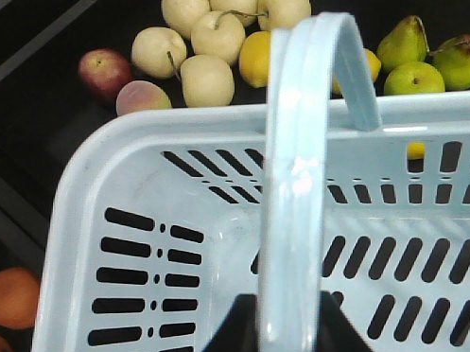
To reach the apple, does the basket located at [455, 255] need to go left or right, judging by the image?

left

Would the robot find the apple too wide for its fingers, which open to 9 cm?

no

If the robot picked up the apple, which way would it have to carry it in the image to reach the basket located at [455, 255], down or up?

down

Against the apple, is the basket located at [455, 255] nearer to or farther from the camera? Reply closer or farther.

closer

